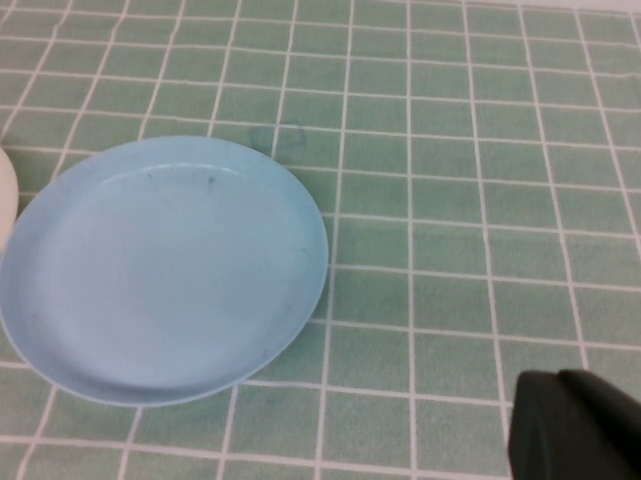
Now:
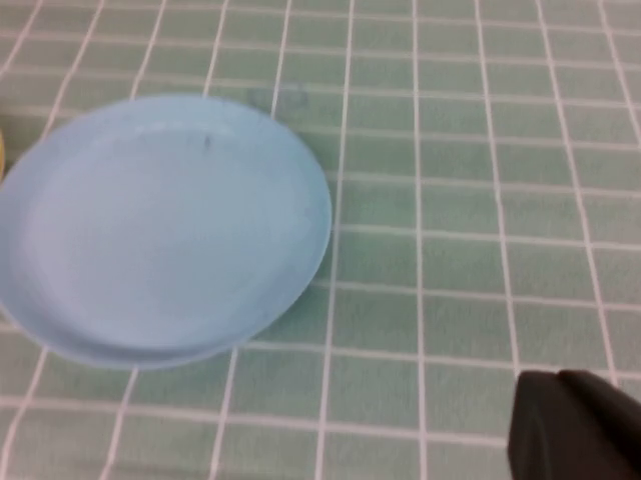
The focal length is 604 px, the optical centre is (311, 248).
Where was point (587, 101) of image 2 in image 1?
[572, 143]
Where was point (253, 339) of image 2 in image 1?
[253, 377]
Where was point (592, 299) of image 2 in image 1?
[574, 337]
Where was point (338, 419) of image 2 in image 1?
[333, 457]
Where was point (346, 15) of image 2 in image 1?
[343, 56]
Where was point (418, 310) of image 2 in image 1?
[409, 348]
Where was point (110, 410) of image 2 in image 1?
[116, 448]
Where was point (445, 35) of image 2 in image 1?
[437, 77]
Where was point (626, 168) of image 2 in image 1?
[608, 210]
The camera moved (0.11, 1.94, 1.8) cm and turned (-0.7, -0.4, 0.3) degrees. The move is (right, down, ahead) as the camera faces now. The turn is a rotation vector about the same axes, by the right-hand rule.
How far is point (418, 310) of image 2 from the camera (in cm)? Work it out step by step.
In image 1: (409, 348)
Lens distortion: small
With the camera's turn undone = (409, 348) rotated by (0.7, 0.4, -0.3) degrees = (414, 340)
Shift in y = 340 - 310 = 30 px
Pixels from centre = 340 - 248 = 92 px
Depth = (focal length × move down - pixels from centre × move ahead) / shift = (604 × 1.94 - 92 × 1.8) / 30 = (1171.76 - 165.6) / 30 = 1006.16 / 30 = 33.5 cm
